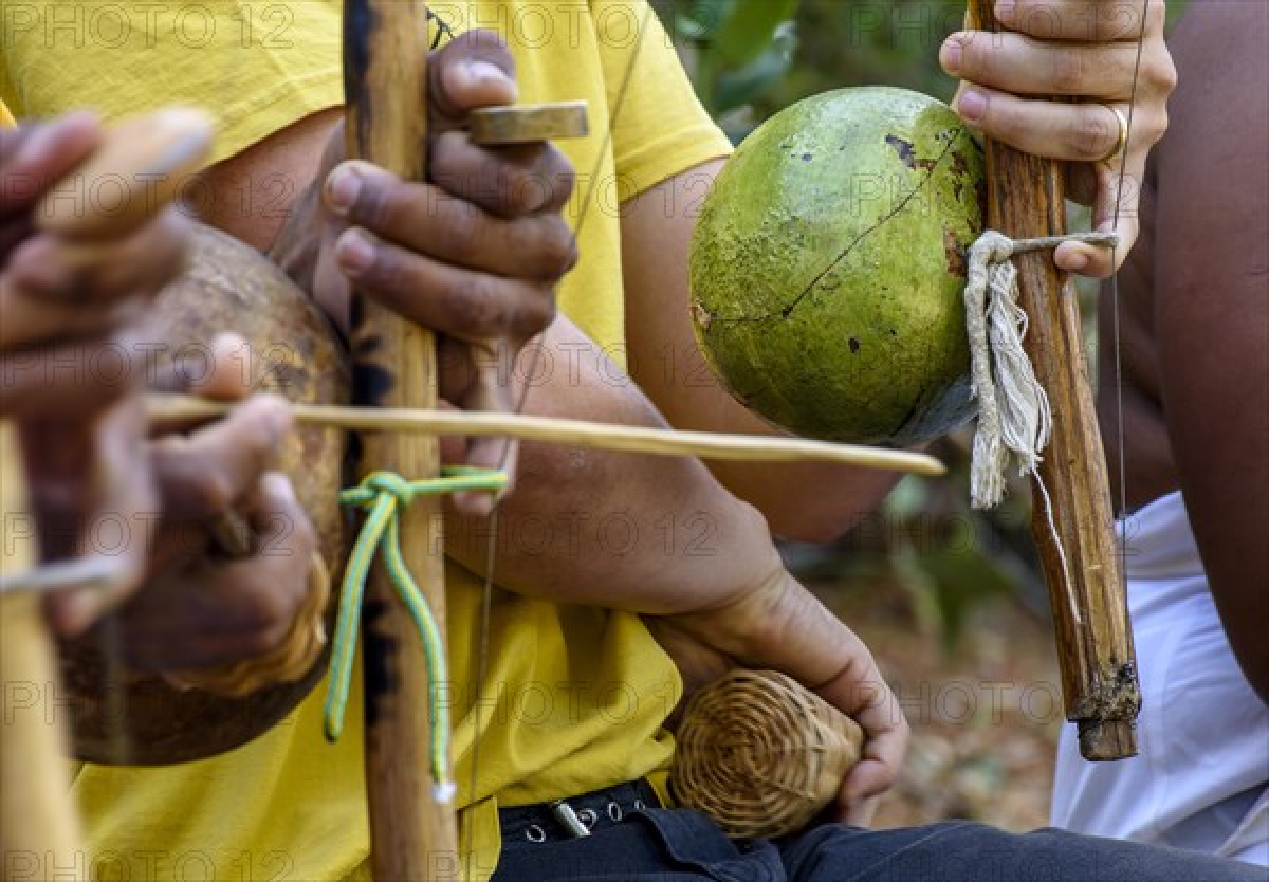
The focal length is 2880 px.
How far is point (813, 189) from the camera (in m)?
1.007
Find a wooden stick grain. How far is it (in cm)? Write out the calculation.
Position in the image: (565, 432)
Edge pixels: (146, 400), (946, 470)
Span in the image = √((946 − 146)² + (470 − 400)²) = 803 px
Actual span ≈ 22.3 cm
Depth = focal length × actual span / span in the image = 2880 × 22.3 / 803 = 80.0 cm
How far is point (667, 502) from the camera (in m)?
1.072
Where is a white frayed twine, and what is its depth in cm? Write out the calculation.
Position in the image: (1007, 375)
Edge pixels: (1003, 235), (1075, 620)
Span in the image = √((1075 − 1003)² + (620 − 235)²) = 392 px
Actual span ≈ 13.6 cm
Depth = focal length × actual span / span in the image = 2880 × 13.6 / 392 = 99.9 cm
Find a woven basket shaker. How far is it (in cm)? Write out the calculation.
Position in the image: (762, 754)
Edge pixels: (675, 764), (861, 743)
Span in the image = √((861 − 675)² + (764 − 743)²) = 187 px
Actual span ≈ 7.3 cm
Depth = focal length × actual span / span in the image = 2880 × 7.3 / 187 = 112.4 cm
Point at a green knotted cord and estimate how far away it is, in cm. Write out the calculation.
Position in the image: (394, 563)
Edge pixels: (398, 474), (440, 800)
Span in the image = √((440 − 398)² + (800 − 474)²) = 329 px
Actual span ≈ 9.7 cm
Depth = focal length × actual span / span in the image = 2880 × 9.7 / 329 = 84.9 cm
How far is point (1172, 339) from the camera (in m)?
1.296
